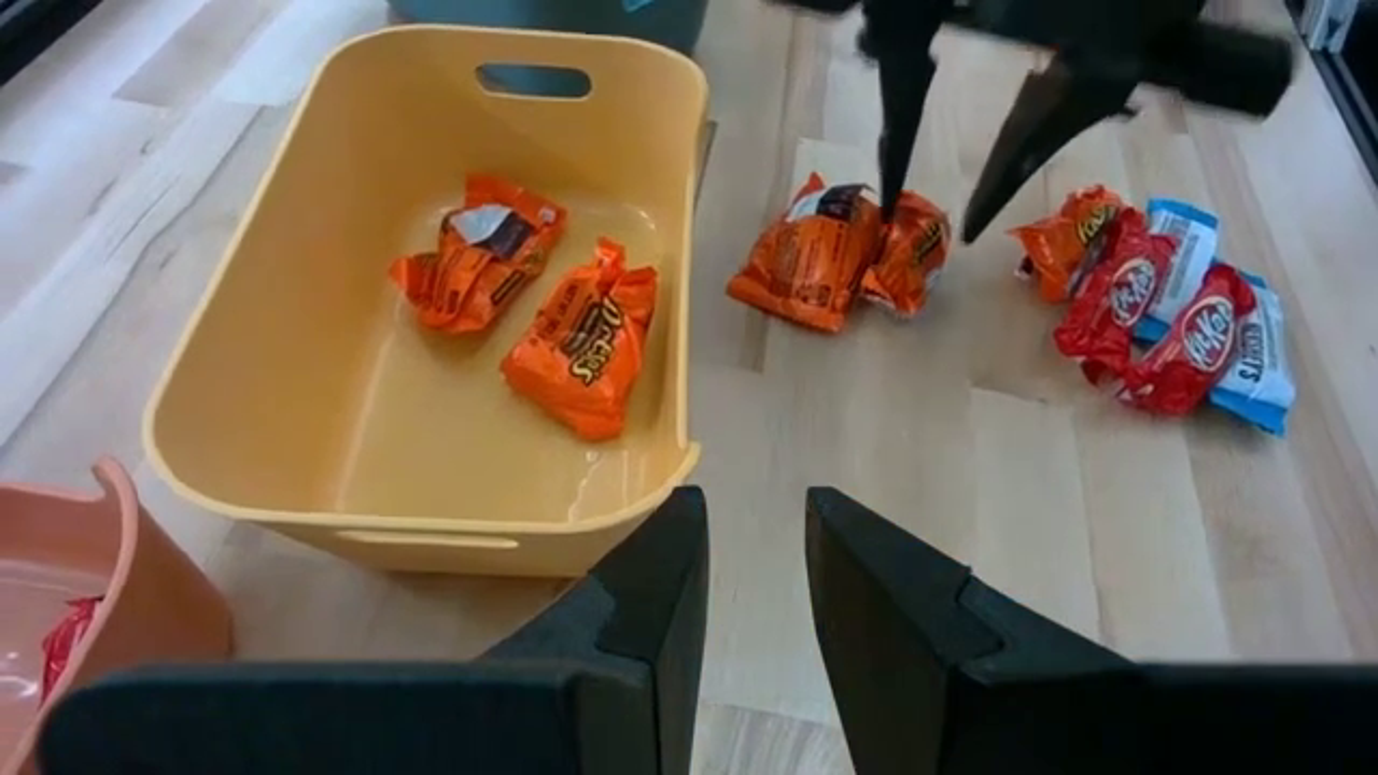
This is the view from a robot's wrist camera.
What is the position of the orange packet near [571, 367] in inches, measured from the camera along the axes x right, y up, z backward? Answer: (-1.8, 0.4, -10.1)
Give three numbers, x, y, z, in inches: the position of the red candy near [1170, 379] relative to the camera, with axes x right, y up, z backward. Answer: (7.5, 0.2, -11.0)
